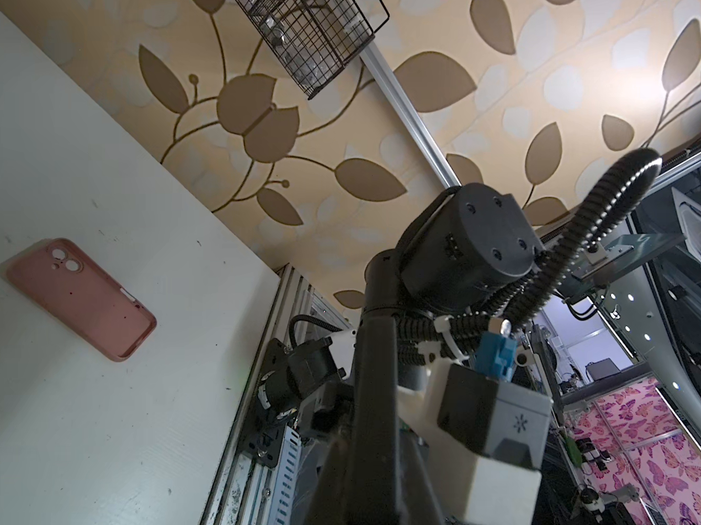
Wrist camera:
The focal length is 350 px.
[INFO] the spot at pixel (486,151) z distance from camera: 67.2cm.
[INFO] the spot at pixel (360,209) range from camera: 76.1cm.
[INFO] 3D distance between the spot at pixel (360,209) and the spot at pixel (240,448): 46.9cm.
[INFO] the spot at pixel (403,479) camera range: 7.5cm.
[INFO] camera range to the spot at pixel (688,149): 63.7cm.
